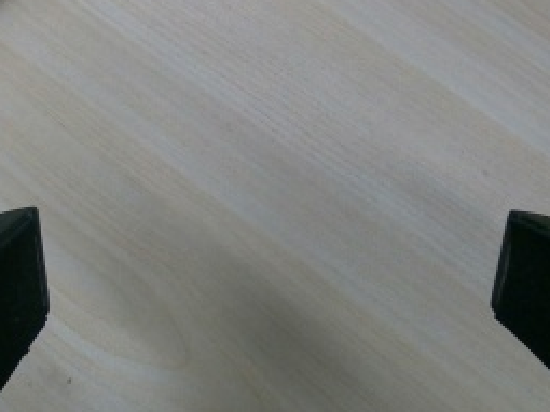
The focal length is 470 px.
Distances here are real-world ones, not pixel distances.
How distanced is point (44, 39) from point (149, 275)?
0.092 m

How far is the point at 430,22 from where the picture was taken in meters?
0.174

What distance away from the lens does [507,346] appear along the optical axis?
0.157 m

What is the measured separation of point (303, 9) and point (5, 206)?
0.125 meters

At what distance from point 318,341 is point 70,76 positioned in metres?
0.123

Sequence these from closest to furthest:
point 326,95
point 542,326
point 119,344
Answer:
point 542,326
point 119,344
point 326,95

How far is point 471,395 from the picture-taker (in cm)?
15.3

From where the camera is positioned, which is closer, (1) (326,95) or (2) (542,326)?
(2) (542,326)

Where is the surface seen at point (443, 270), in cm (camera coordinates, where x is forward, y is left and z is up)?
(15.9, -5.4, -2.1)

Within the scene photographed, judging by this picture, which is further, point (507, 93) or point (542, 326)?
point (507, 93)

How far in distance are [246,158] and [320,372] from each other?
2.86 inches

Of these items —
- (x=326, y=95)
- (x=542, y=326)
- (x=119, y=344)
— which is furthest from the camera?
(x=326, y=95)

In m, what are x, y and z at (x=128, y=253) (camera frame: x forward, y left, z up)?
(0.149, 0.048, -0.015)

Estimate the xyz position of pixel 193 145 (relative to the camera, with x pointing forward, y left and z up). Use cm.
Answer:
(15.7, 2.8, 2.1)

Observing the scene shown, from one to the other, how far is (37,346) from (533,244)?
13.6 centimetres

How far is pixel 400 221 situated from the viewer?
6.32 inches

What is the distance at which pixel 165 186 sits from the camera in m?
0.154

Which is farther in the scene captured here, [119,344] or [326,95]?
[326,95]

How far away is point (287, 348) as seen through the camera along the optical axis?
0.150 meters

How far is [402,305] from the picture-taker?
156 mm

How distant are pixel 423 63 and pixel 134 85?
0.336 ft

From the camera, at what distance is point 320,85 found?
0.166 metres

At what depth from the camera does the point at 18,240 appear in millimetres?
78
